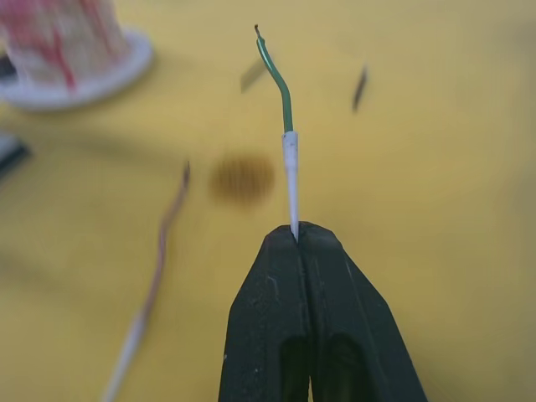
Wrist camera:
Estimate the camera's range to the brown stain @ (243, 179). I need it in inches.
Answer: About 6.9 in
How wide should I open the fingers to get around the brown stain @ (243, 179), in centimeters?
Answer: About 3.3 cm
